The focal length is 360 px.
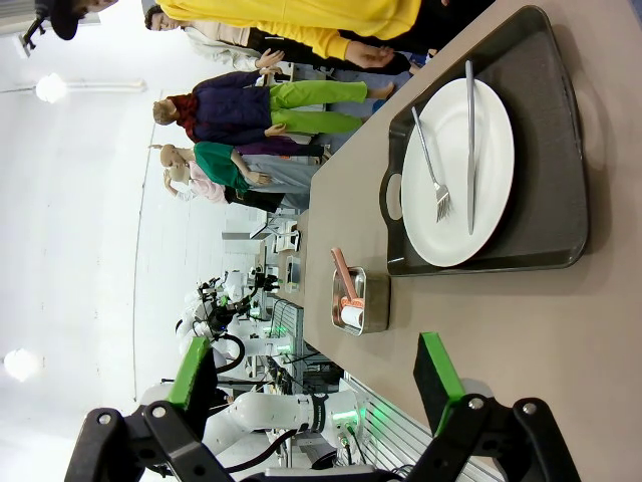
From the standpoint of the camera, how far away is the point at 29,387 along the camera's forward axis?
3.33 m

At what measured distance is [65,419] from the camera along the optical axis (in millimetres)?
3470

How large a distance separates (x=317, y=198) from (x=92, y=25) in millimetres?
4144

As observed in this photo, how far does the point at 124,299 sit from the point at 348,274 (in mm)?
4053

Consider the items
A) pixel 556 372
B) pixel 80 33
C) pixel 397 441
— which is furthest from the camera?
pixel 80 33

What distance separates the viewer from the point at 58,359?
3.53 m

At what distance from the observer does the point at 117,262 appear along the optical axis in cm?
389.6

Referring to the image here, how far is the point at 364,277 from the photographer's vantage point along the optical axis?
2.211 feet

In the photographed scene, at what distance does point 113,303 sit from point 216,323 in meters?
3.44

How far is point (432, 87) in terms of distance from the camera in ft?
1.75

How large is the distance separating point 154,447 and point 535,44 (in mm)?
476

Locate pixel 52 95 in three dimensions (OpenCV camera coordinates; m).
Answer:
(-3.545, -1.993, 3.532)

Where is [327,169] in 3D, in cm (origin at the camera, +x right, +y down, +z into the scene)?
(1.7, -24.8, 113.4)

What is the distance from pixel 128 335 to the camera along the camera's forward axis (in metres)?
3.89

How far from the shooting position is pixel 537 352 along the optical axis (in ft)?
1.06

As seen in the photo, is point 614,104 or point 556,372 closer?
point 614,104

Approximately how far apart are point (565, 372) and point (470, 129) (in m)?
0.31

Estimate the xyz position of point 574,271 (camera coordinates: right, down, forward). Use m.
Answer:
(0.242, 0.023, 0.289)

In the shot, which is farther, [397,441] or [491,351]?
[397,441]

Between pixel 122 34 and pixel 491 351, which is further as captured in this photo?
pixel 122 34

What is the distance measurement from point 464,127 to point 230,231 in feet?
12.70

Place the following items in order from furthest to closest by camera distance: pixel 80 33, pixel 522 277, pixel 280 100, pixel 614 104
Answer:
pixel 80 33 > pixel 280 100 > pixel 522 277 > pixel 614 104

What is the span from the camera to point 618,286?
23.7cm
